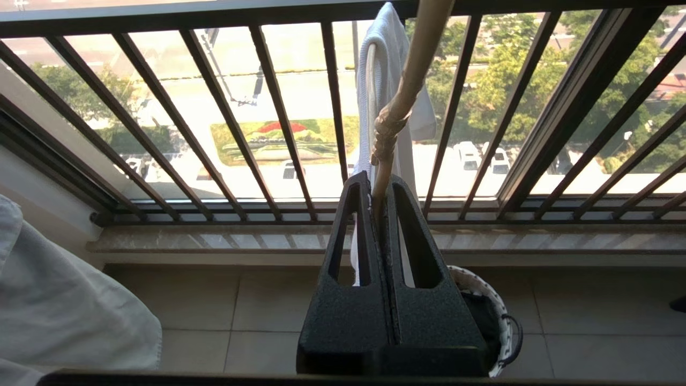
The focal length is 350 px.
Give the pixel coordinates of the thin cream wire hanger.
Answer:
(399, 106)

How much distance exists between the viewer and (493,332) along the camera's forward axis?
3.110 feet
